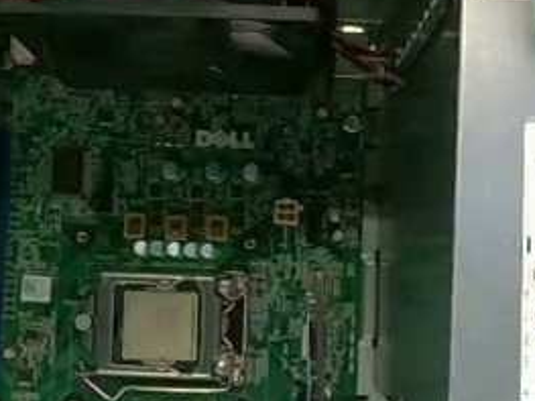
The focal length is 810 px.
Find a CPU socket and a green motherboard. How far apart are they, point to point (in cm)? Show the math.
CPU socket: pixel (163, 326), depth ≈ 35.2 cm
Green motherboard: pixel (82, 290), depth ≈ 35.8 cm
Gap in the image plane ≈ 4.0 cm
Depth gap = 35.8 − 35.2 = 0.6 cm
Total distance = √(gap in the image plane² + depth gap²) = √(4.0² + 0.6²) = 4.0 cm
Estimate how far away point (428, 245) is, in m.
0.254
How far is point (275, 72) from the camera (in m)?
0.288
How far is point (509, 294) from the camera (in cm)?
21.8
